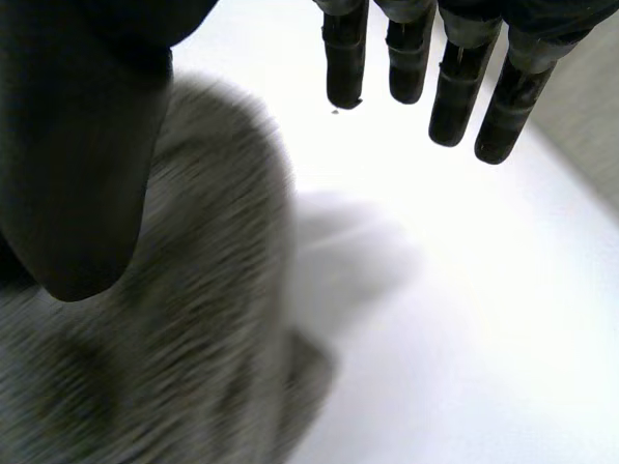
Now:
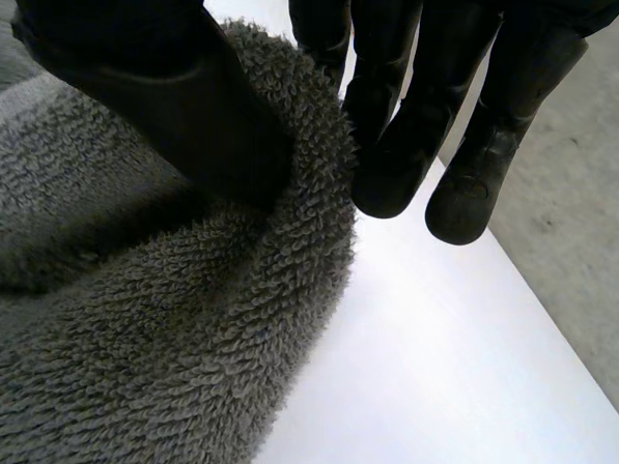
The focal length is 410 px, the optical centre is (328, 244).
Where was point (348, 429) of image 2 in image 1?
[454, 388]
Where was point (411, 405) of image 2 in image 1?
[516, 361]
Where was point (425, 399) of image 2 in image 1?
[531, 354]
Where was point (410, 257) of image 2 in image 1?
[493, 207]
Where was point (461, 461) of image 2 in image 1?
[579, 417]
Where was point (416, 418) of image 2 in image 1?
[523, 375]
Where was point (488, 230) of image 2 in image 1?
[573, 173]
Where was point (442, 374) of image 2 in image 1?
[545, 327]
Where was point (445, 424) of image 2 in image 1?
[555, 379]
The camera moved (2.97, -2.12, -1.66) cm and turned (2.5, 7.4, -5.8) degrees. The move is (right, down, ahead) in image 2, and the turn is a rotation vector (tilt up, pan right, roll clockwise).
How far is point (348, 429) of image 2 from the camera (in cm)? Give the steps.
Same point in image 1: (454, 388)
Lens distortion: small
With the camera's turn undone = (454, 388) rotated by (-2.5, -7.4, 5.8) degrees = (384, 413)
Disparity in x = 384 - 348 = 36 px
Pixels from centre = 384 - 328 = 56 px
Depth = (focal length * move right - pixels from centre * move ahead) / disparity = (410 * 2.97 - 56 * (-1.66)) / 36 = (1217.7 - (-92.96)) / 36 = 1310.66 / 36 = 36.4 cm
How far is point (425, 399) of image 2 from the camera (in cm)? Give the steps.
Same point in image 1: (531, 354)
Lens distortion: small
With the camera's turn undone = (531, 354) rotated by (-2.5, -7.4, 5.8) degrees = (459, 384)
Disparity in x = 459 - 425 = 34 px
Pixels from centre = 459 - 328 = 131 px
Depth = (focal length * move right - pixels from centre * move ahead) / disparity = (410 * 2.97 - 131 * (-1.66)) / 34 = (1217.7 - (-217.46)) / 34 = 1435.16 / 34 = 42.2 cm
